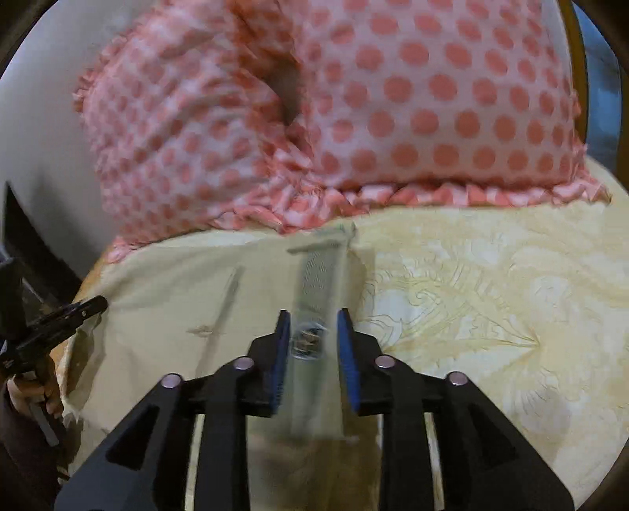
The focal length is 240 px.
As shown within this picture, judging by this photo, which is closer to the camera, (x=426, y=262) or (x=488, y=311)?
(x=488, y=311)

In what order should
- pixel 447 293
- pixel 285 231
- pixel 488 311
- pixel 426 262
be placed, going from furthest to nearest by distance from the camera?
pixel 285 231 → pixel 426 262 → pixel 447 293 → pixel 488 311

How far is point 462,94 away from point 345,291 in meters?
0.210

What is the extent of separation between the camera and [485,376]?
110mm

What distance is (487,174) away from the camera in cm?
20.1

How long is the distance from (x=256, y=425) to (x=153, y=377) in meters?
0.123

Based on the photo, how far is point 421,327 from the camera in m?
0.151

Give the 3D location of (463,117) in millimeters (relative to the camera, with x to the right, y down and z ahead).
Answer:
(142, -131, 170)

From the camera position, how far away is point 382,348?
0.488 feet

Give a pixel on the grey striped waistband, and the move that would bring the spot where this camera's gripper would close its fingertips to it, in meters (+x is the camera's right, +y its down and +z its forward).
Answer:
(319,275), offset (0.003, -0.023, 0.045)

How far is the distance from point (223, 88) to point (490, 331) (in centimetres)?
37.8

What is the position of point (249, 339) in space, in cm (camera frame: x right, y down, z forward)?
(-4.5, 5.9, 16.2)

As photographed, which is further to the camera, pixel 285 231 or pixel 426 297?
pixel 285 231

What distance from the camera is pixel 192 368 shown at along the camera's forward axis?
16.1 cm

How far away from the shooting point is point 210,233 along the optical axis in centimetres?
33.0

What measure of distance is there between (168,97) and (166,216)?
188 mm

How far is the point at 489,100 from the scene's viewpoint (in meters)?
0.148

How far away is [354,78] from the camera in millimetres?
190
